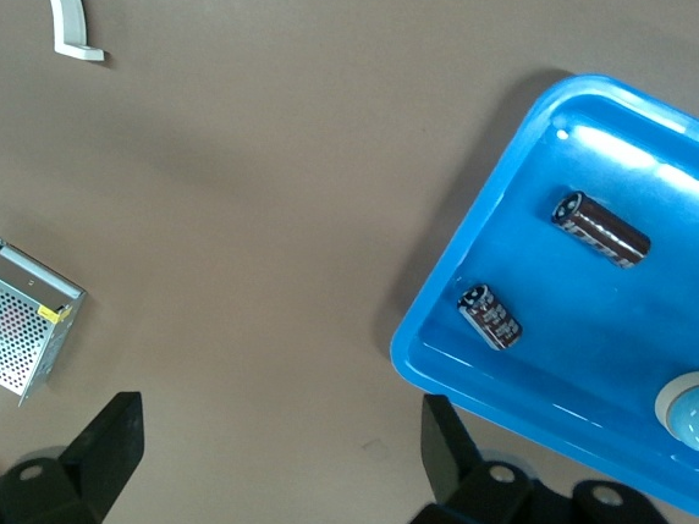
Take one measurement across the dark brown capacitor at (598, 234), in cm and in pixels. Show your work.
Physical span ≈ 2.6 cm
Opposite edges: (591, 245), (612, 214)
Span in pixels = √((612 − 591)² + (245 − 214)²) = 37 px
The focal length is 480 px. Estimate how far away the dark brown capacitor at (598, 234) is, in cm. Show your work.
Distance = focal length × physical span ÷ span in pixels = 480 × 2.6 ÷ 37 = 33.7 cm
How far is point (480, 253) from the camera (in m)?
0.376
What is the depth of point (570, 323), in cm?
38.5
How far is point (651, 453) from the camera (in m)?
0.407
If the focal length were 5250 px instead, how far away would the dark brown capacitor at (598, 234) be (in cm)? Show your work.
Distance = focal length × physical span ÷ span in pixels = 5250 × 2.6 ÷ 37 = 368.9 cm
